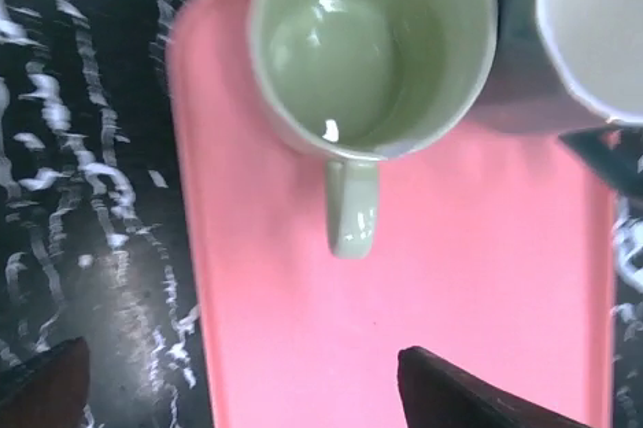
Sliding a ruler held flat across the picture from its top edge downward, which of the dark grey mug @ (590, 69) or the handle @ (353, 179) does the ruler reach first?
(A) the dark grey mug
(B) the handle
(A) the dark grey mug
If the robot clears objects from left to right in the image, which does it pick first, the dark grey mug @ (590, 69) or the handle @ (353, 179)?
(A) the handle
(B) the dark grey mug
(A) the handle
Suppose the image were accidentally flipped horizontally. Would the dark grey mug @ (590, 69) then show up to the left or right of the handle @ (353, 179)?
(A) right
(B) left
(B) left
